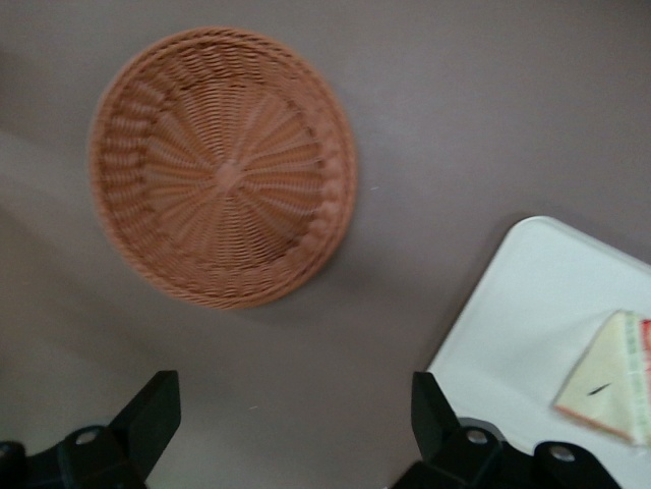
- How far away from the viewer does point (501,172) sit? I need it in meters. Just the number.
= 0.435
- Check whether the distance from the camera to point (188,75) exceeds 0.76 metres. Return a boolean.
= false
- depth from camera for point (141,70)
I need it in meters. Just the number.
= 0.410
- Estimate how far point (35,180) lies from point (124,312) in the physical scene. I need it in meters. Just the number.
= 0.201
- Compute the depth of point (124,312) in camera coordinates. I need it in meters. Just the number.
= 0.519
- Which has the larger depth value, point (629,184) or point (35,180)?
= point (35,180)
